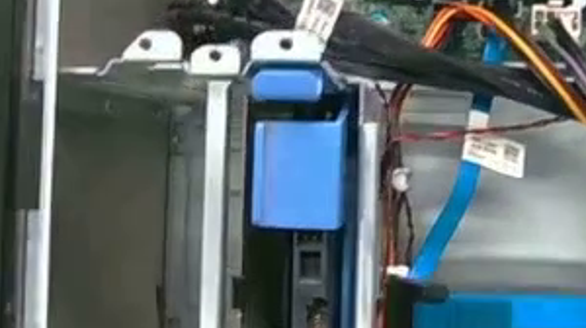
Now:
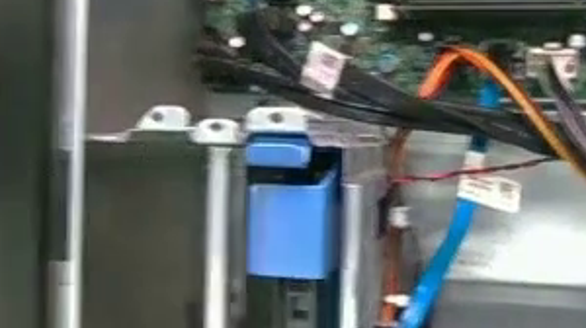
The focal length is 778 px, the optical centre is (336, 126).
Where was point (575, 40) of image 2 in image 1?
out of view
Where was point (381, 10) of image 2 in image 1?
out of view
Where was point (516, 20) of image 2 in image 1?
out of view
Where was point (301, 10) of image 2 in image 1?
out of view
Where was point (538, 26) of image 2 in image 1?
out of view
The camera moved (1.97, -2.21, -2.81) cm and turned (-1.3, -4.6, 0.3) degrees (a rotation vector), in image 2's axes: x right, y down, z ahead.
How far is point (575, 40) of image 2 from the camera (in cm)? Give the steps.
Same point in image 1: out of view, so can't triangulate
Depth ≈ 32.9 cm
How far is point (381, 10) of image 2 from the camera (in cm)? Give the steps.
Same point in image 1: out of view, so can't triangulate
Depth ≈ 33.5 cm
